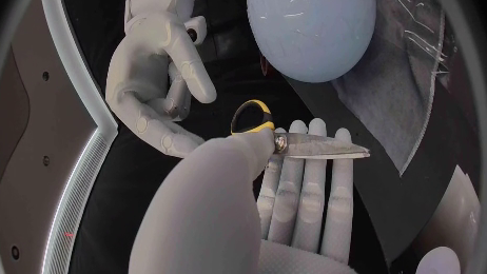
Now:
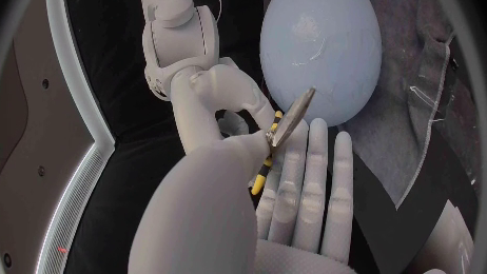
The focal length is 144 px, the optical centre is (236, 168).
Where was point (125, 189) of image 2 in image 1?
[129, 170]
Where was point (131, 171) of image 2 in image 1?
[134, 152]
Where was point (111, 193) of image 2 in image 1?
[115, 175]
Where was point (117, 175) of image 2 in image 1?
[121, 157]
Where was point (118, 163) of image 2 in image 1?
[121, 146]
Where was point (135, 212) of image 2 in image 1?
[139, 191]
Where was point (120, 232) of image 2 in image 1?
[125, 212]
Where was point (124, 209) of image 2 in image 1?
[128, 189]
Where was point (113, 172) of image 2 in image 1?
[117, 155]
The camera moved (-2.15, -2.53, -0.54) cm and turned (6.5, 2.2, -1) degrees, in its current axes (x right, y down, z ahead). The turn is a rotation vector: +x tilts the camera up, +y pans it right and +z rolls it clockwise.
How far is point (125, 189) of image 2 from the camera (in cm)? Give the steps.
Same point in image 1: (129, 170)
Lens distortion: too large to triangulate
Depth: about 86.5 cm
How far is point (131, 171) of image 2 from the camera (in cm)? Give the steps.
Same point in image 1: (134, 152)
Lens distortion: too large to triangulate
Depth: about 96.9 cm
